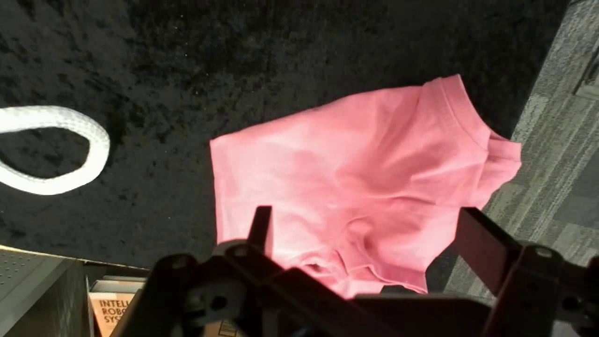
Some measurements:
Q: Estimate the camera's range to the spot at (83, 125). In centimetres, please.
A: 23.8 centimeters
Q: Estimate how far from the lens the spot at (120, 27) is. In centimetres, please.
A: 25.0 centimeters
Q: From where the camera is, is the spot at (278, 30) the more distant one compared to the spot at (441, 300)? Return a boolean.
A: true
